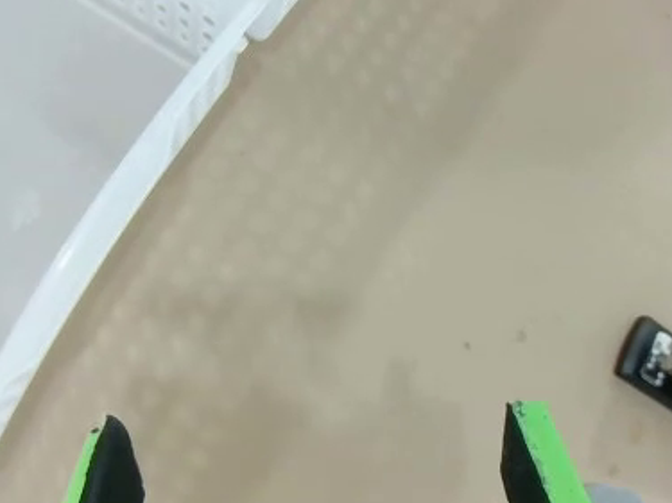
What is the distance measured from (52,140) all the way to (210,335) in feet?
0.354

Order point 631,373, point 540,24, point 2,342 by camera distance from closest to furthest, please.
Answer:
point 2,342
point 631,373
point 540,24

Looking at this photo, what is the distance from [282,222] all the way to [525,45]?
15.0cm

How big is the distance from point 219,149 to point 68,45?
86 millimetres

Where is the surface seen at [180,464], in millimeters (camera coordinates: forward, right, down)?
(252, -65, 86)

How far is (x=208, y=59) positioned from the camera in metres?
0.202

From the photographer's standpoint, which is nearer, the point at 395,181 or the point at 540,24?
the point at 395,181

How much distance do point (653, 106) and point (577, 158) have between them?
2.40 inches

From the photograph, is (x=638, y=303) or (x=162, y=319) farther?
(x=638, y=303)

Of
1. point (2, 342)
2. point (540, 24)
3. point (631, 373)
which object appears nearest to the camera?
point (2, 342)

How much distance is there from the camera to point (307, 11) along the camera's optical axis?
288mm

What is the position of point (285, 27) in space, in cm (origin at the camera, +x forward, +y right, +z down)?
(28.5, -2.4, -10.2)

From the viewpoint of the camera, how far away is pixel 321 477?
0.259 meters

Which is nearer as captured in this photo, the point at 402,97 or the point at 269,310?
the point at 269,310

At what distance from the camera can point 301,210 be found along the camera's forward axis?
0.274 m

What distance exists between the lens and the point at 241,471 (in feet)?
0.836

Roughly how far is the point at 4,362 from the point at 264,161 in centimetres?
13.9

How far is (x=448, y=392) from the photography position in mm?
272

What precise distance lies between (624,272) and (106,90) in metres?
0.254

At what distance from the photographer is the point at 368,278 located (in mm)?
274

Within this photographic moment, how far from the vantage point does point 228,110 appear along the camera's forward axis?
0.904 ft

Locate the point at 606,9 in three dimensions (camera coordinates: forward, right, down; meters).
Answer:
(0.315, 0.144, -0.132)

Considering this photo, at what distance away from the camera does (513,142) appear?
29.4 cm
